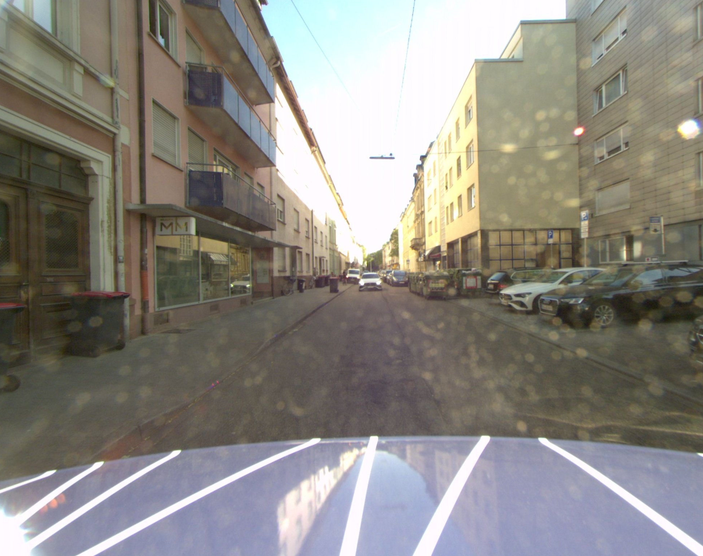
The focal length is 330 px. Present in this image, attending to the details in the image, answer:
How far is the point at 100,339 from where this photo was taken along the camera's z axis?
575cm

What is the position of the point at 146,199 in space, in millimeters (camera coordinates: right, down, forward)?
(-4577, -1773, 7744)

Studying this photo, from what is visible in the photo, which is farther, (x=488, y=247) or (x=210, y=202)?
(x=488, y=247)

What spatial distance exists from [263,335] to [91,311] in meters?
3.51

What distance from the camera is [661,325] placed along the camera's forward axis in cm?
779

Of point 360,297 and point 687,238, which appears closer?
point 687,238

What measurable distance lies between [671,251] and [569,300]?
31.3 feet

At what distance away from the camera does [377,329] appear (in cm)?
921

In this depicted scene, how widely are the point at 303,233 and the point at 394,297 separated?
9310mm

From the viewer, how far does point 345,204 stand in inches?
2433

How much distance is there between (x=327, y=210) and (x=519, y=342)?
32612 mm

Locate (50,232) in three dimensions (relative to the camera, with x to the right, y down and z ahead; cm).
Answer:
(-493, -76, 581)

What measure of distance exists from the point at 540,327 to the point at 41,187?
11.0 meters

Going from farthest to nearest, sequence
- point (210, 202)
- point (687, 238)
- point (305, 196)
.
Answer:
point (305, 196) → point (687, 238) → point (210, 202)

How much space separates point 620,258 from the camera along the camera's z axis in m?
15.6

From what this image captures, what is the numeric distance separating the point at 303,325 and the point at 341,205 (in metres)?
43.6

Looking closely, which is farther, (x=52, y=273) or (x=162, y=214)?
(x=162, y=214)

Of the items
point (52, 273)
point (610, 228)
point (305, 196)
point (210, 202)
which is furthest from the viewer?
point (305, 196)

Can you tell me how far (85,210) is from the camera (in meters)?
6.38

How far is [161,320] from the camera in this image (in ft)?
27.2

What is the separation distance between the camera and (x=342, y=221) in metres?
55.9

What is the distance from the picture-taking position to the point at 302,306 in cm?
1462

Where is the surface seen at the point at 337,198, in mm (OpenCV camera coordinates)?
(-1926, -11596, 48352)
